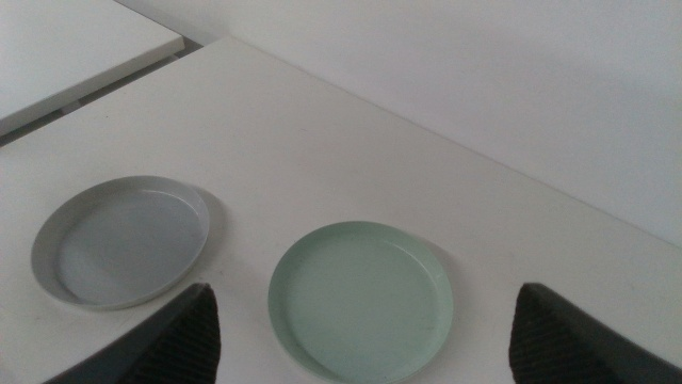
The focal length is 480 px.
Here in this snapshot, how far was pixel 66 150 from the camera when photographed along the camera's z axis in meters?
0.652

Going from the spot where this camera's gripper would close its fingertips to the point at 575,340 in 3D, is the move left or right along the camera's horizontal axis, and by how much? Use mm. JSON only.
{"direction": "right", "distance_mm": 37}

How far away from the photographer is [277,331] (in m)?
0.463

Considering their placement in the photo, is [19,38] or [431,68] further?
[19,38]

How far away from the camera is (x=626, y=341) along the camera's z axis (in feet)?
0.290

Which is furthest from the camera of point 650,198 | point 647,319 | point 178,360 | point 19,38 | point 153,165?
point 19,38

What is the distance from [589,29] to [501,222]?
23.1 centimetres

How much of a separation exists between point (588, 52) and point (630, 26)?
0.047 metres

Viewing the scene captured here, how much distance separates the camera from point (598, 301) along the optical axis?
0.524 metres

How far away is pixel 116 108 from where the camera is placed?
71.5 centimetres

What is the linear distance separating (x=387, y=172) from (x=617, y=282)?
0.294 meters

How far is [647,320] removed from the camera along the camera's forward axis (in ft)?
1.669

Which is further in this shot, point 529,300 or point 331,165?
point 331,165

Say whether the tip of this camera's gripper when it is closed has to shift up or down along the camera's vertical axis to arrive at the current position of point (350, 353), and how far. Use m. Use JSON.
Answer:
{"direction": "down", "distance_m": 0.125}

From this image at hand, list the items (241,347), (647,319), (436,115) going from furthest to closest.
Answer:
1. (436,115)
2. (647,319)
3. (241,347)

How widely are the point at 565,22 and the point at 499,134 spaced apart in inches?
6.75

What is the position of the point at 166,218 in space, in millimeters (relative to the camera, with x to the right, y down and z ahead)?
(-208, 32, 575)

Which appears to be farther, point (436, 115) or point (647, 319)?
point (436, 115)

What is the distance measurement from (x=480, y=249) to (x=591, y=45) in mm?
247

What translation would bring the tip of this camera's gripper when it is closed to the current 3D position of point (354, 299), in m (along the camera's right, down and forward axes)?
(0.007, 0.082, 0.386)

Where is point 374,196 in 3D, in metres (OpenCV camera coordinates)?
(0.042, 0.007, 0.608)

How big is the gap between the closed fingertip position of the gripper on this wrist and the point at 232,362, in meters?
0.379

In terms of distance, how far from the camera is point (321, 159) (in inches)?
25.59

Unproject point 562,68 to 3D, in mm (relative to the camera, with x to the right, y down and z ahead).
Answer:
(246, -136, 540)

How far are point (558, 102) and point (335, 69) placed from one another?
0.353m

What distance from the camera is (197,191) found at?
605 millimetres

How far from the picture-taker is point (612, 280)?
542mm
